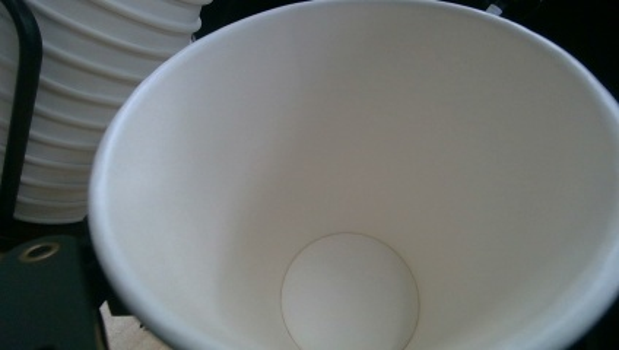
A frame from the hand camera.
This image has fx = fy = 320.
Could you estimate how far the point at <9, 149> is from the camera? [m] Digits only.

0.140

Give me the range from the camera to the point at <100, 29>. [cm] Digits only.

12.8

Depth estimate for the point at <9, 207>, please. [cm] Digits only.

15.8

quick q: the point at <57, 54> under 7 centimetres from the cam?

no

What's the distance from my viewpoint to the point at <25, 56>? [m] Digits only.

0.119

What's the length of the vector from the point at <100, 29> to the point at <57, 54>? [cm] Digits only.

1.9

